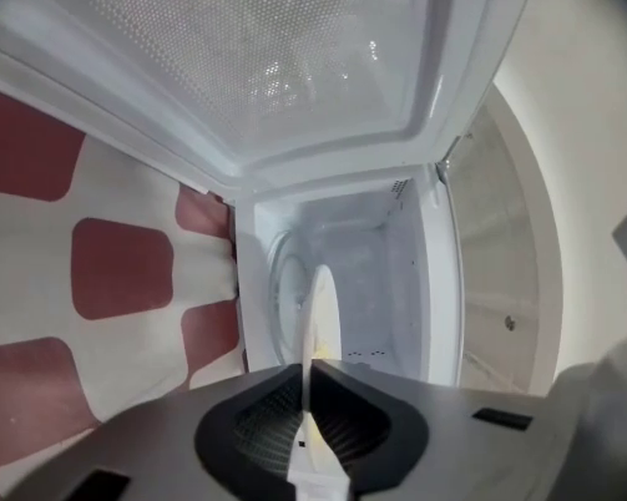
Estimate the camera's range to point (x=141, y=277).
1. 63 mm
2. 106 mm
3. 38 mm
2
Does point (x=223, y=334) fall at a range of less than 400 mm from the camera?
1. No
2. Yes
2
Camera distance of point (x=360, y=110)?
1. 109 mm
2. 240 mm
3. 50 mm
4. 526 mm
1
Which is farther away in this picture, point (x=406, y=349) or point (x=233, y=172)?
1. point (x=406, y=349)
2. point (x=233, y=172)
1
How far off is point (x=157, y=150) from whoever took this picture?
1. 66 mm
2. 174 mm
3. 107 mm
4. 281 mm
3
